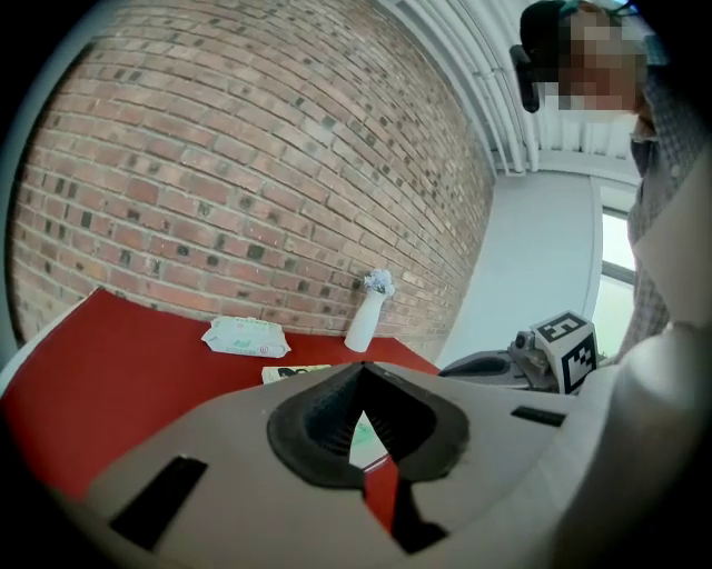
<question>Camera distance of the spot at pixel 405,169? Round it.</question>
<answer>About 63 centimeters</answer>
<question>is the camera less than 67 centimeters away from the spot at pixel 446,315
True or false?</question>
<answer>False</answer>
<question>Please report the distance between the lens and the spot at pixel 448,281. Round it.</question>
<answer>About 114 centimeters</answer>
<question>At what distance from the camera does the spot at pixel 435,305 appear? Round it.</question>
<answer>About 111 centimeters</answer>
<question>What is the range offset of the spot at pixel 411,338 behind the spot at pixel 289,198? Round it.</question>
<answer>About 60 centimeters</answer>
